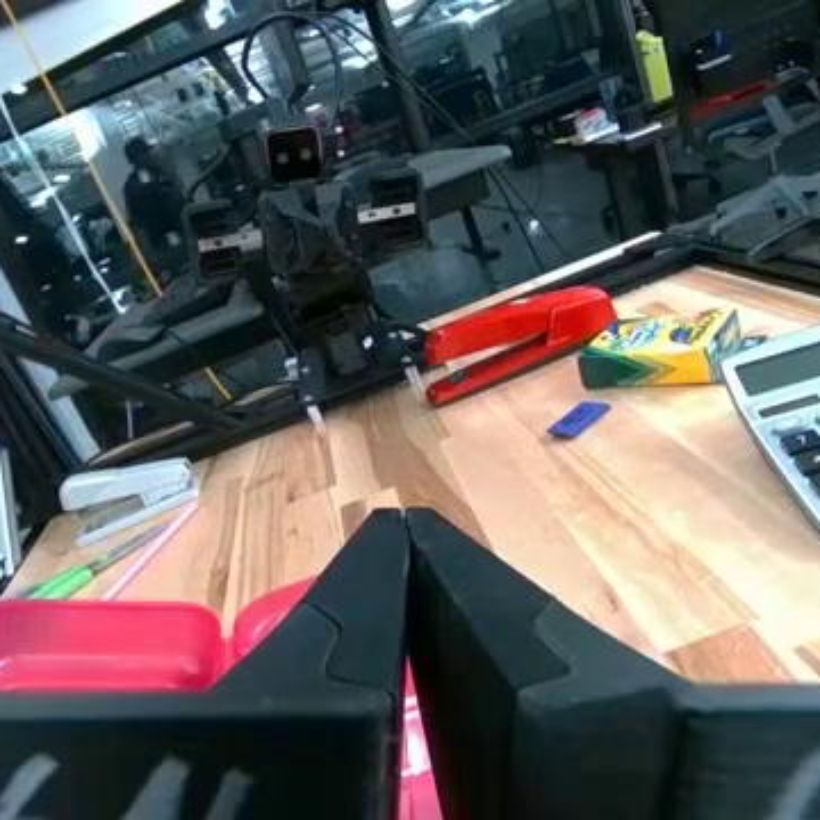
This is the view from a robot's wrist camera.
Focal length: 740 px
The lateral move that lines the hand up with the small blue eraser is 16 cm to the right.
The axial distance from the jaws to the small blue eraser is 40 cm.
